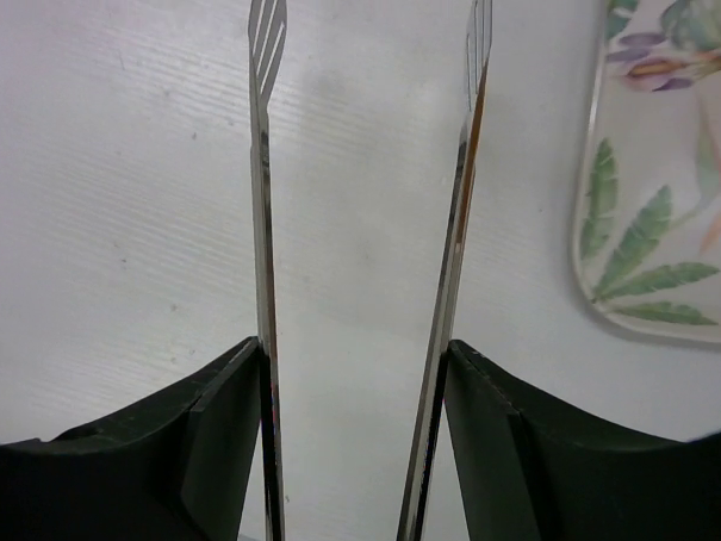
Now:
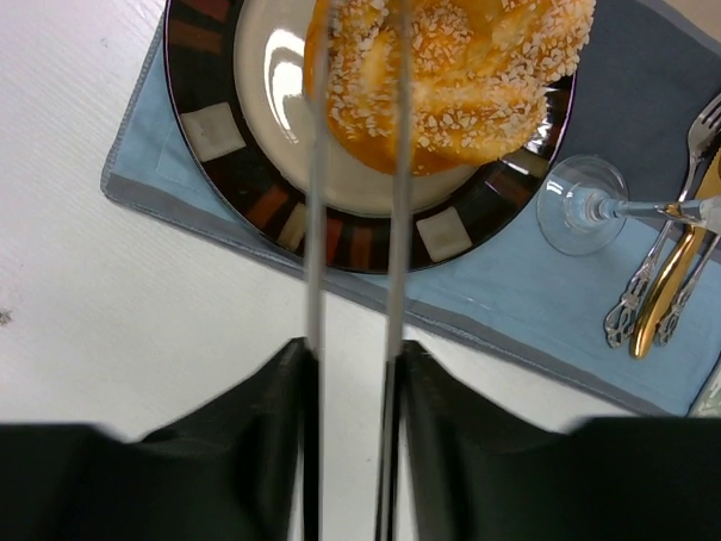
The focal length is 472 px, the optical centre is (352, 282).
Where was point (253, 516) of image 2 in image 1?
on the gripper
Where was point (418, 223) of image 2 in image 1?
out of view
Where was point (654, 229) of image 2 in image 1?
out of view
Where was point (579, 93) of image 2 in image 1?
out of view
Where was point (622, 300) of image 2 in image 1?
out of view
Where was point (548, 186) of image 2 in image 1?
out of view
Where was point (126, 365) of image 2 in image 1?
out of view
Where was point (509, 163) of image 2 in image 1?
out of view
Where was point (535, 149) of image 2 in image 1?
out of view
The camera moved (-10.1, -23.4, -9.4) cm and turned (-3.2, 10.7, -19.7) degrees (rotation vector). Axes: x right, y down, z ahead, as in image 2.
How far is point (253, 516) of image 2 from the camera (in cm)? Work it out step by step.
Match in image 1: it moves with the camera, so can't triangulate
Depth ≈ 7.8 cm
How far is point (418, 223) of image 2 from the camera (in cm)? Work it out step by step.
Match in image 1: out of view, so can't triangulate
Depth ≈ 26.9 cm
